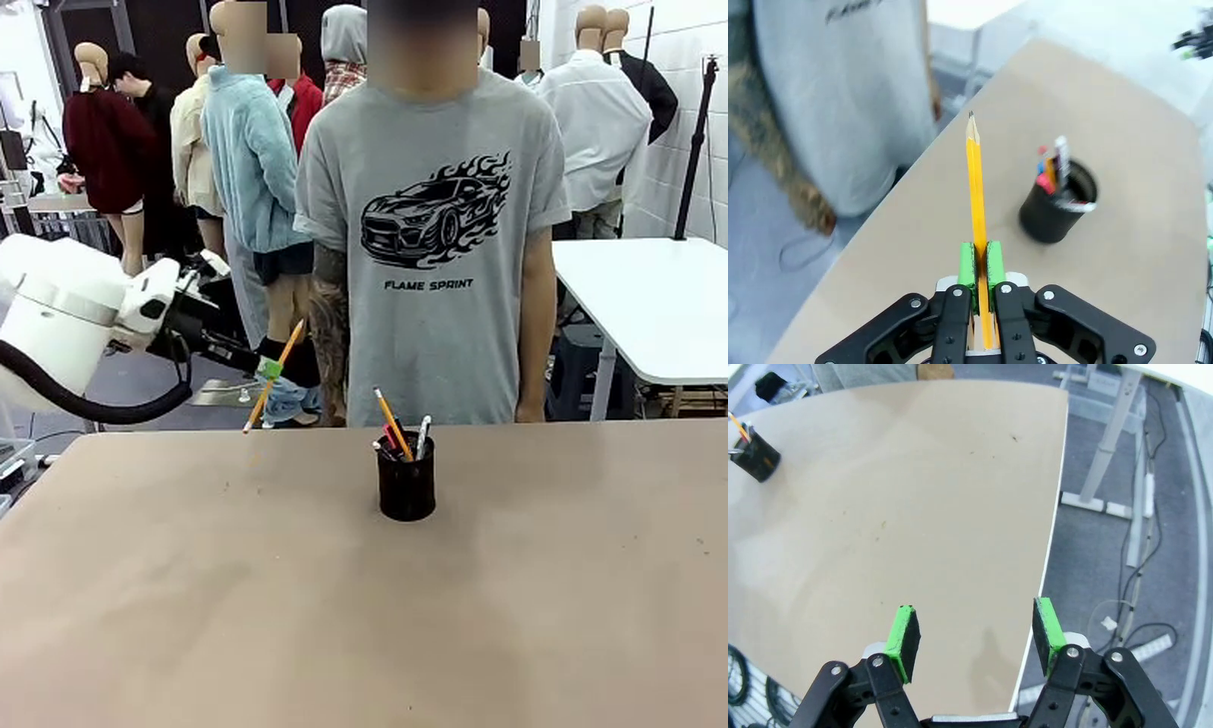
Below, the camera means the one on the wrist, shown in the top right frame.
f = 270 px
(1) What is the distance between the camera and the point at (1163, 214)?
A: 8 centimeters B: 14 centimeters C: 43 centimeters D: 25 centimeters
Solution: C
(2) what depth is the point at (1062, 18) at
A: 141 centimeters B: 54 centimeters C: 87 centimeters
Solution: A
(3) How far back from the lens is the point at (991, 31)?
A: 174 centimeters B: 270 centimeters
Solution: A
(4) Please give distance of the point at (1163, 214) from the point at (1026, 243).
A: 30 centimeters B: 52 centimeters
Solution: A
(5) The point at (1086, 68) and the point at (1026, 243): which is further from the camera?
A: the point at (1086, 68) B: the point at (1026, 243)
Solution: A
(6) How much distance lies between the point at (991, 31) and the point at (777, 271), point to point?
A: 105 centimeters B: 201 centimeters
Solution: B
